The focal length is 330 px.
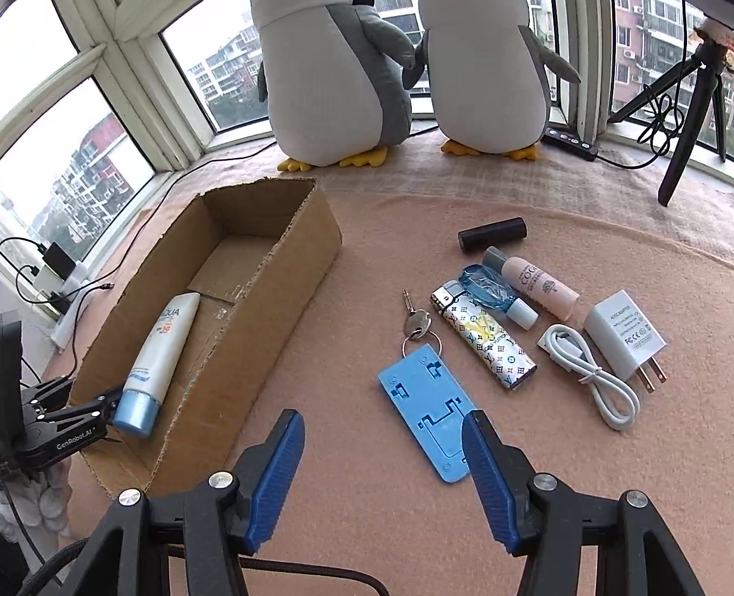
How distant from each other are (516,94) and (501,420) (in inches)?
10.98

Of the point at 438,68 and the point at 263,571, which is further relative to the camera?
the point at 438,68

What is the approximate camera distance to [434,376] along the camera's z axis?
0.182 metres

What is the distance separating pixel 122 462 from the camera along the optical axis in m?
0.187

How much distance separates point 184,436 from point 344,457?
94 mm

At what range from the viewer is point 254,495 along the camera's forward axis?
6.6 centimetres

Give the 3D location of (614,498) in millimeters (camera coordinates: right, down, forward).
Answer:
(132, 103, 114)

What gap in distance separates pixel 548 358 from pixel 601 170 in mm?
237

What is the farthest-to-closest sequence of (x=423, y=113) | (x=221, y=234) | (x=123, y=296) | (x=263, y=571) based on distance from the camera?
(x=423, y=113), (x=221, y=234), (x=123, y=296), (x=263, y=571)

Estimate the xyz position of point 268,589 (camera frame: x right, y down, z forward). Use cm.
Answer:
(-6.3, 17.2, 13.3)

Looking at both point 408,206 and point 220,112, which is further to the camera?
point 220,112

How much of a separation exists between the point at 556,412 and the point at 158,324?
311 mm

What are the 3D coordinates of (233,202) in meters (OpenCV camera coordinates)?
(-0.131, -0.096, 0.298)

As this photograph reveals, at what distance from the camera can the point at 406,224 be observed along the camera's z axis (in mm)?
274

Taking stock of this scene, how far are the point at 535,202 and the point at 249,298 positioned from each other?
0.243 meters

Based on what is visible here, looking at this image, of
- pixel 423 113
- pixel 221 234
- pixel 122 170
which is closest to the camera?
pixel 221 234

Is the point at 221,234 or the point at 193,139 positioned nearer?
the point at 221,234

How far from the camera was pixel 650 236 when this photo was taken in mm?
197

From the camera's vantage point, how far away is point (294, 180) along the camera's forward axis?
24.4 cm

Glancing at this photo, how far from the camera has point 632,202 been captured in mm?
228

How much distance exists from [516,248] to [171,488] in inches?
11.14

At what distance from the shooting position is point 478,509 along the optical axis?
0.138 metres

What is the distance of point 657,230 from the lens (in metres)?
0.202
